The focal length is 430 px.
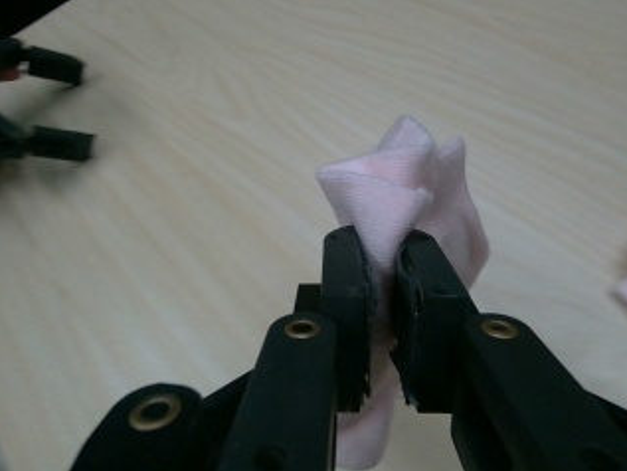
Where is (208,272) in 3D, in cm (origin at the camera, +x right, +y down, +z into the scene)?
(-6.3, 2.2, 26.7)

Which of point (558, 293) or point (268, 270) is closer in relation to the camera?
point (558, 293)

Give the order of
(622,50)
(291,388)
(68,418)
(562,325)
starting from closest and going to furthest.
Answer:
(291,388)
(562,325)
(68,418)
(622,50)

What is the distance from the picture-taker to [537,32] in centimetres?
30.4

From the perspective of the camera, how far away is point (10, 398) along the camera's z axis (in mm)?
256

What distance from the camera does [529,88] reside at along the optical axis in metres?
0.28

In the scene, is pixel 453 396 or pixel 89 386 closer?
pixel 453 396

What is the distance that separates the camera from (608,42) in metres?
0.29

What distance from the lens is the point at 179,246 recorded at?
0.28 m

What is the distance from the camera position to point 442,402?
0.07m

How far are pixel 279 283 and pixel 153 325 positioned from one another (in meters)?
0.08

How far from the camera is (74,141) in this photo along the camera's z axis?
317 millimetres

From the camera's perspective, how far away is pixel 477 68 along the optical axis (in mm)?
300

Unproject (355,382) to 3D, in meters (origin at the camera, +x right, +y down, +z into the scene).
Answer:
(0.007, 0.026, 0.076)

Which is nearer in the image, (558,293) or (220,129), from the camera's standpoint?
(558,293)

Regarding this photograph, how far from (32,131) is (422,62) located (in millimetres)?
279

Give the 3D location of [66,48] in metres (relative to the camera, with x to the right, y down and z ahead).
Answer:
(-0.236, -0.179, 0.422)

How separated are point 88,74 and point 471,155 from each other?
13.45 inches

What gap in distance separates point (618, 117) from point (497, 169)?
0.09 meters

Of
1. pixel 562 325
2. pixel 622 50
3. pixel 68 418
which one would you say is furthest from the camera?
pixel 622 50

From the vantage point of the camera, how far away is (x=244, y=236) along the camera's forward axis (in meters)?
0.27

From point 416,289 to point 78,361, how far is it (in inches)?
9.74

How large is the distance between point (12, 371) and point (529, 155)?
338 mm
